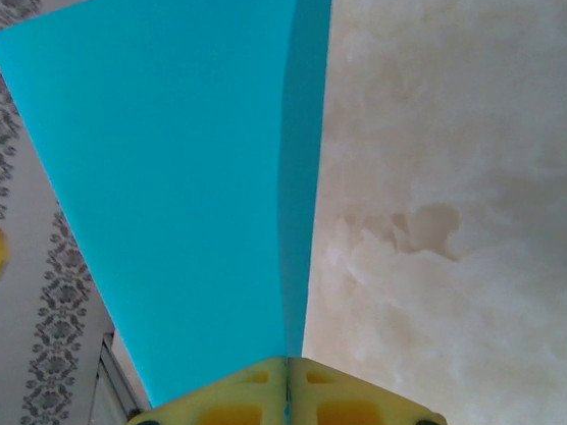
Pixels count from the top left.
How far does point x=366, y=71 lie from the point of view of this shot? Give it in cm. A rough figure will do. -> 26 cm
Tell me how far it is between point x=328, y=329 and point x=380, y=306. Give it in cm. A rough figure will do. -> 4 cm
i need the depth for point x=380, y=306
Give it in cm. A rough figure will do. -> 22 cm
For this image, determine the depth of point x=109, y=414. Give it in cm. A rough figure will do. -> 58 cm
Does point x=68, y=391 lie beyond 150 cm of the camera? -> No
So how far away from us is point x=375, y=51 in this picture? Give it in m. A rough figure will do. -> 0.25 m
